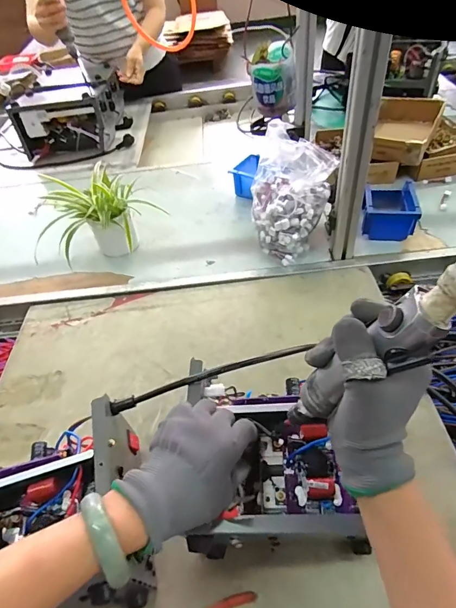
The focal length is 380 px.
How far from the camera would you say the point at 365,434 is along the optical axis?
0.911 ft

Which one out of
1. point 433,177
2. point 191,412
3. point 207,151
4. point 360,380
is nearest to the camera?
point 360,380

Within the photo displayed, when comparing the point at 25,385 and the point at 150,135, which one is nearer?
the point at 25,385

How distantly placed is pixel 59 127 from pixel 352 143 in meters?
0.993

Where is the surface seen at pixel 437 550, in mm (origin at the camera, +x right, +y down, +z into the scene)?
(142, 168, 260)

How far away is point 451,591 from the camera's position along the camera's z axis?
0.829 ft

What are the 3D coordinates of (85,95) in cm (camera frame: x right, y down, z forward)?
(-41.9, -61.3, 112.4)

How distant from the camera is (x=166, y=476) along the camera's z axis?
0.321 m

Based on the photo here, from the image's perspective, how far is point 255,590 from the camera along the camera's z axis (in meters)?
0.436

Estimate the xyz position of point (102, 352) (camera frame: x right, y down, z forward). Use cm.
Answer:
(-22.6, 8.7, 69.2)

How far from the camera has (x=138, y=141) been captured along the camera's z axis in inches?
50.78

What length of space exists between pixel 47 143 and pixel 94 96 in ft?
0.733

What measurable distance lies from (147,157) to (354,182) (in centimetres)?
92.8

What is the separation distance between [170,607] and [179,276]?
546mm

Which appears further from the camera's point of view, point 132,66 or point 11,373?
point 132,66

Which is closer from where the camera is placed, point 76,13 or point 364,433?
point 364,433

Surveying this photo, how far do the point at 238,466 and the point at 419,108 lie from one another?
1.024 m

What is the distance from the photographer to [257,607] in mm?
425

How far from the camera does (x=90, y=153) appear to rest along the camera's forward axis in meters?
1.252

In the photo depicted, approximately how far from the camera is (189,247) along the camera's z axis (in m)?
0.871

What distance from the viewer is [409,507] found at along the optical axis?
272 millimetres

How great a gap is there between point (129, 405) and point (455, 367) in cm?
52.8

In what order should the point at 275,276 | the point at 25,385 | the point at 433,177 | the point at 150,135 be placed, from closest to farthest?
the point at 25,385
the point at 275,276
the point at 433,177
the point at 150,135
